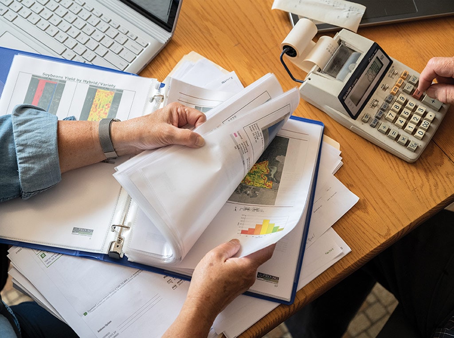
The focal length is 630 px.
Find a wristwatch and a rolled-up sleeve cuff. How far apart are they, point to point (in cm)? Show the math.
Wristwatch: pixel (107, 137), depth ≈ 95.6 cm
Rolled-up sleeve cuff: pixel (35, 149), depth ≈ 93.0 cm
Difference across the image ≈ 10.2 cm
Depth difference = 95.6 - 93.0 = 2.6 cm
Distance = √(difference across the image² + depth difference²) = √(10.2² + 2.6²) = 10.5 cm
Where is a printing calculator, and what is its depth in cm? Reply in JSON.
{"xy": [374, 97], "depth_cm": 101.5}
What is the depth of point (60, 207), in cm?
94.8
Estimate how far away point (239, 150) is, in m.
0.921
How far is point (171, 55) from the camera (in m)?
1.074
